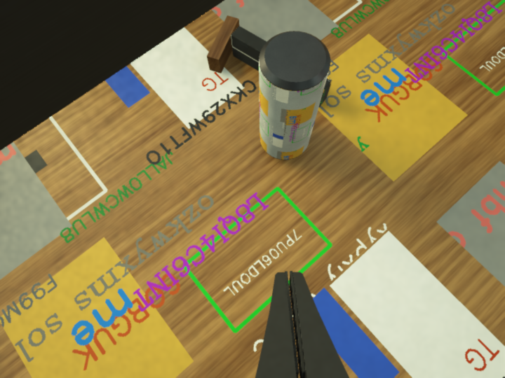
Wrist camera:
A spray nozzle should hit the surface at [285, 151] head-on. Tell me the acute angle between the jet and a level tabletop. 0 deg.
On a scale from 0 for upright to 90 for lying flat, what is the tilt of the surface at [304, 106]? 0 deg.
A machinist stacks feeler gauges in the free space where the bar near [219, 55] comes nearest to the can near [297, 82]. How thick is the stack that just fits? 3.3 inches.
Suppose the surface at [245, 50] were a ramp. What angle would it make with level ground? 90 deg.
